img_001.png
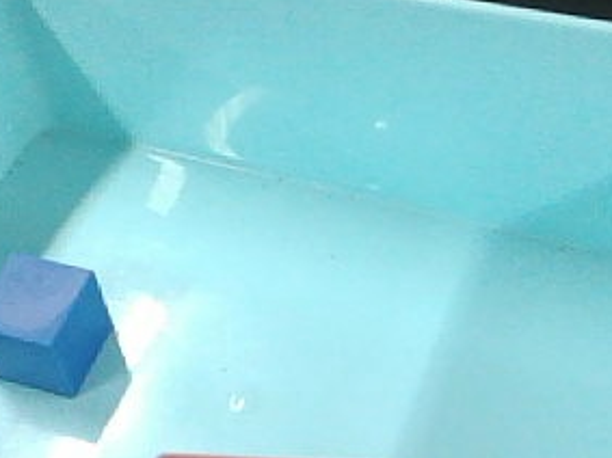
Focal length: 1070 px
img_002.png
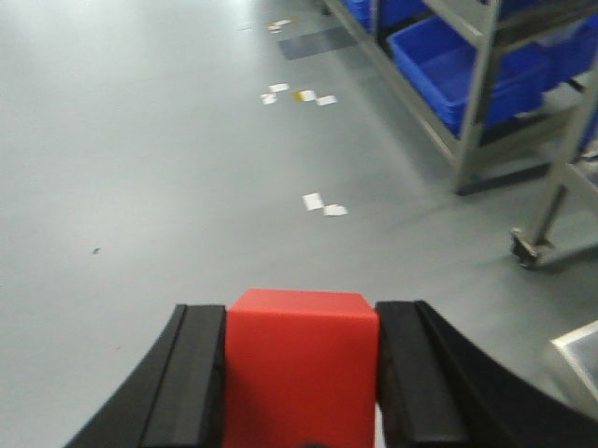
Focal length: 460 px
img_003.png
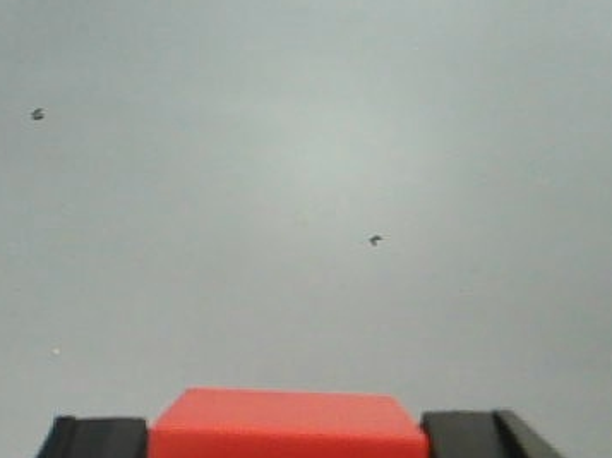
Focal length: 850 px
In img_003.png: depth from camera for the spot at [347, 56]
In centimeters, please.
194.3 centimetres.
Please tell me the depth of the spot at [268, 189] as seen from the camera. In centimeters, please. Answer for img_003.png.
152.8 centimetres.
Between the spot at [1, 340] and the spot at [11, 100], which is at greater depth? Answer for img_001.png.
The spot at [11, 100].
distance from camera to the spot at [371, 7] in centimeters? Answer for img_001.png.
37.2 centimetres.
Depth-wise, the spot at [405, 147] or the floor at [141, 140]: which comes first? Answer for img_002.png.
The spot at [405, 147].
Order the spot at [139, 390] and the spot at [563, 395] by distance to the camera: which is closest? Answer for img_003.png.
The spot at [139, 390].
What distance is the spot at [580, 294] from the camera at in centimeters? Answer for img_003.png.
146.4 centimetres.
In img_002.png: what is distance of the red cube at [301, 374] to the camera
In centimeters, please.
10.5 centimetres.
